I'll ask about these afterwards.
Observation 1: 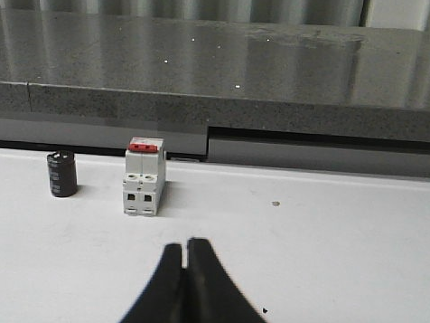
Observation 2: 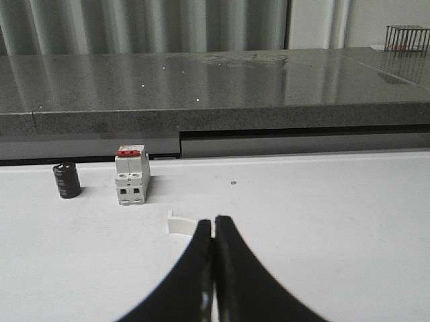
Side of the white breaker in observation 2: left.
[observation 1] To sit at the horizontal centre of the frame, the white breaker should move right.
